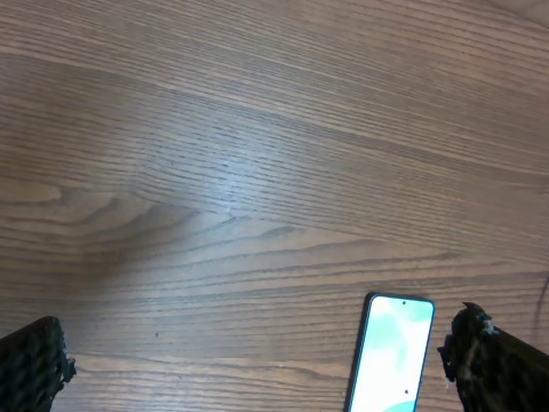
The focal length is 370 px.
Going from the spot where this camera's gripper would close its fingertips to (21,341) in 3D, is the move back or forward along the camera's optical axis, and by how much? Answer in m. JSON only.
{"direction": "back", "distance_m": 0.022}

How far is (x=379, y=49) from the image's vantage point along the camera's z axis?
0.349 meters

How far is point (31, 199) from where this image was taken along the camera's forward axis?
9.93 inches

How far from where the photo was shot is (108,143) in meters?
0.269

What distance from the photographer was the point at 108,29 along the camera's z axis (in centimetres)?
26.4

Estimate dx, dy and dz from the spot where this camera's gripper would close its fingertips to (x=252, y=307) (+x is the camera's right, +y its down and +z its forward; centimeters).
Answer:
(-1.1, 5.3, 22.3)

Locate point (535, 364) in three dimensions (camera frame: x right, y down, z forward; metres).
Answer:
(0.049, 0.030, 0.073)

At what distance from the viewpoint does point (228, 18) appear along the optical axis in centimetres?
29.6

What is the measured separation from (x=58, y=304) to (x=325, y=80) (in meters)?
0.283

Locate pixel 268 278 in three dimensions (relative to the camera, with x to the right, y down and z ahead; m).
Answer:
(-0.006, 0.063, 0.321)

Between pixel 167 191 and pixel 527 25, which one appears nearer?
pixel 167 191

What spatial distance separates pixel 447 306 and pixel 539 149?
0.204 metres

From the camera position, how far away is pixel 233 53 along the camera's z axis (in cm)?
29.9

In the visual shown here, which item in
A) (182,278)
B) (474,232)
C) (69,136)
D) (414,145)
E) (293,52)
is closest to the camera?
(69,136)

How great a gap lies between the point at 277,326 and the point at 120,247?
0.150 m

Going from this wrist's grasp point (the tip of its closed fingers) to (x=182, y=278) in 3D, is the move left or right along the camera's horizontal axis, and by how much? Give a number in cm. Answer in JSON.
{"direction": "left", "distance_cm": 6.6}

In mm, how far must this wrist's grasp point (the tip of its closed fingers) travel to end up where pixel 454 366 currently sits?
52

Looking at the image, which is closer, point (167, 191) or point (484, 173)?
point (167, 191)

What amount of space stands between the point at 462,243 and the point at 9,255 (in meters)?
0.410

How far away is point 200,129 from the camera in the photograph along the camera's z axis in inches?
11.54

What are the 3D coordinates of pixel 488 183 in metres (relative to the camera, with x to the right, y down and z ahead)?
(0.225, -0.023, 0.406)

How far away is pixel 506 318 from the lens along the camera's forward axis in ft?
1.401

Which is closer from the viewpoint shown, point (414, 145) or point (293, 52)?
point (293, 52)

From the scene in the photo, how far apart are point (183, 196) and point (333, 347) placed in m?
0.197

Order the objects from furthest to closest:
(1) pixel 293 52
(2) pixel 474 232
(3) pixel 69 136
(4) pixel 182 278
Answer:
(2) pixel 474 232 > (1) pixel 293 52 > (4) pixel 182 278 > (3) pixel 69 136

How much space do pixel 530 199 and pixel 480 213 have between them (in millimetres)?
72

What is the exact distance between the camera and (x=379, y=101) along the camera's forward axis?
0.352 metres
